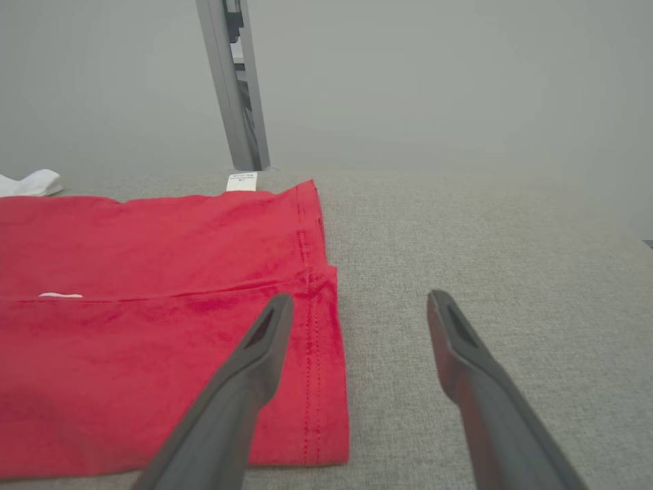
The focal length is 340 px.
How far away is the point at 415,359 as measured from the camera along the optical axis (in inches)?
6.55

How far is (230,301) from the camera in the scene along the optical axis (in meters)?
0.187

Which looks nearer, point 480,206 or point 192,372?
point 192,372

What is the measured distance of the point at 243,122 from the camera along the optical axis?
621 millimetres

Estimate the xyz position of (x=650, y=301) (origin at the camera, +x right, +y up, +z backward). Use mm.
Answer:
(218, -37, -201)

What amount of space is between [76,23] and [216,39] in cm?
20.5

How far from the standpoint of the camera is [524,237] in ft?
0.846

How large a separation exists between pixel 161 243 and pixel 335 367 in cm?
15.9

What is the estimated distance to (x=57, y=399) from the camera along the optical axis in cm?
14.3

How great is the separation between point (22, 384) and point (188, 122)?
55.1cm

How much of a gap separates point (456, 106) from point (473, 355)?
595mm

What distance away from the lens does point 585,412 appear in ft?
0.468

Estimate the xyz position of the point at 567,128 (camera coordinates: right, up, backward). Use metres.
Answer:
(0.434, 0.211, -0.580)

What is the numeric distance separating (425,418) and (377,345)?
4.4 centimetres

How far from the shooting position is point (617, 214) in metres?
0.672

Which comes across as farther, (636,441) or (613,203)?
(613,203)

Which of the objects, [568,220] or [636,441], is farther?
[568,220]

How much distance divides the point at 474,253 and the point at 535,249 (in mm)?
52

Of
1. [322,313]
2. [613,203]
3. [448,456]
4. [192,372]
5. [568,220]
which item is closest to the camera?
[448,456]

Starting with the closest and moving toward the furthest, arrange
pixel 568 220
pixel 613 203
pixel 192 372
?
pixel 192 372 < pixel 568 220 < pixel 613 203

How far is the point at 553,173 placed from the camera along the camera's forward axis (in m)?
0.631

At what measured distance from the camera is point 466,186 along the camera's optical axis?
13.52 inches

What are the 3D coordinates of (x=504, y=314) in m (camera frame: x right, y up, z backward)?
(0.107, -0.041, -0.191)
